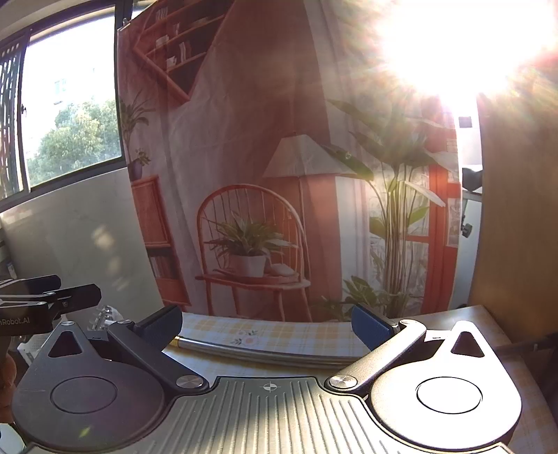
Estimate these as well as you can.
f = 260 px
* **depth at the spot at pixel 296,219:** 813 mm.
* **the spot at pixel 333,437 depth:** 40 mm.
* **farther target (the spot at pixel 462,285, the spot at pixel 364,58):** The spot at pixel 462,285.
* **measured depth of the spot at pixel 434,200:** 630 mm.
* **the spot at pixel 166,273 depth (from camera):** 1097 mm.
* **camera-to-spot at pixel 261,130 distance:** 746 mm.
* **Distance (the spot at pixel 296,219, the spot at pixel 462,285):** 645 mm.
